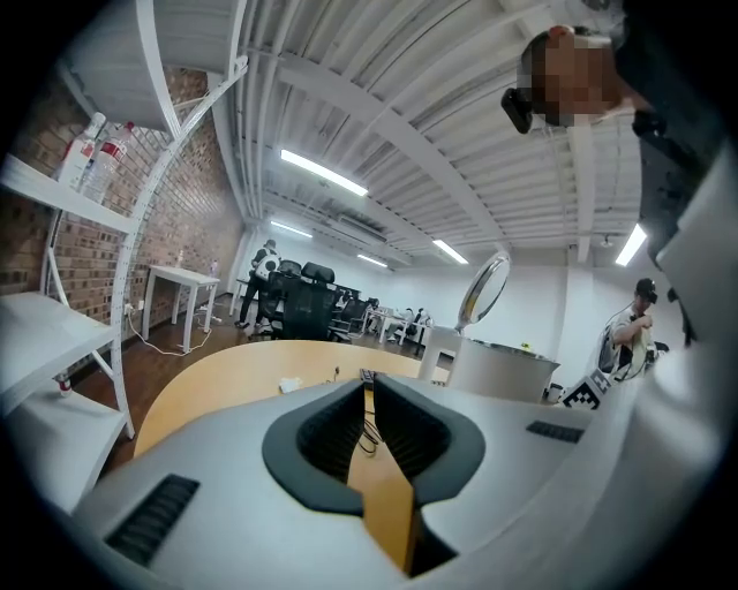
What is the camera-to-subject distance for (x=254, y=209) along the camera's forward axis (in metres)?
3.351

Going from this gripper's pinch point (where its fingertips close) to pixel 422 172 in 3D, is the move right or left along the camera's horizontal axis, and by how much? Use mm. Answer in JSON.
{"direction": "right", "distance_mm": 705}

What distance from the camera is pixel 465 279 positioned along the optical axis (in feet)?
12.910

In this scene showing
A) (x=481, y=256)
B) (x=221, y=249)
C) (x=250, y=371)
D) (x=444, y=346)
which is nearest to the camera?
(x=444, y=346)

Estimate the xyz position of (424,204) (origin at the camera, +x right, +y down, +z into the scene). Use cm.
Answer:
(94.2, -152.4, 270.9)

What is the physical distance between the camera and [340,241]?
14.327 feet

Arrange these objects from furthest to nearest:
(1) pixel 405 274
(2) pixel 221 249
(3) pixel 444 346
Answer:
(1) pixel 405 274, (2) pixel 221 249, (3) pixel 444 346

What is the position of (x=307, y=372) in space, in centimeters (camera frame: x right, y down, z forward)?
(-17.1, 21.8, 43.8)

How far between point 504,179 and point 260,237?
16.909 ft

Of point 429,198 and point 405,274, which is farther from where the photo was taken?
point 405,274

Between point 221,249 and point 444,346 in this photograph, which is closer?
point 444,346

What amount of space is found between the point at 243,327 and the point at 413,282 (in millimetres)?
4054

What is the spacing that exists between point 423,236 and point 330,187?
222.8cm

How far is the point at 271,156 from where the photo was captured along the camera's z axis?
2.084 metres

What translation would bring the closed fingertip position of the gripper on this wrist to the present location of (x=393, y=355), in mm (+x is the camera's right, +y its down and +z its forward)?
(108, 247, 699)

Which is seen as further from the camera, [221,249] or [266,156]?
[221,249]

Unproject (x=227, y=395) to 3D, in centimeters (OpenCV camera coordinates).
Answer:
(-27.7, 20.0, 25.4)

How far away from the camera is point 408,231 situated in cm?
351.0

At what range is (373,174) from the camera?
7.545ft

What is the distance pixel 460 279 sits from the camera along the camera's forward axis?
4.036 meters

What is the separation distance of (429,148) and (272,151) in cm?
224.8

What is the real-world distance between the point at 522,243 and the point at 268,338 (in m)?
4.838

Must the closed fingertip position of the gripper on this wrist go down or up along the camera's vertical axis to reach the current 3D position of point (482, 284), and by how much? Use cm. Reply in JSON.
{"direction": "up", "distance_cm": 6.7}

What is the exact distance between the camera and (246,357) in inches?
16.15

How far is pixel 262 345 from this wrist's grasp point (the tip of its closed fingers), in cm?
55.6

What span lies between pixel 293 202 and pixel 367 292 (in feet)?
9.591

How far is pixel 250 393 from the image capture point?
0.289 m
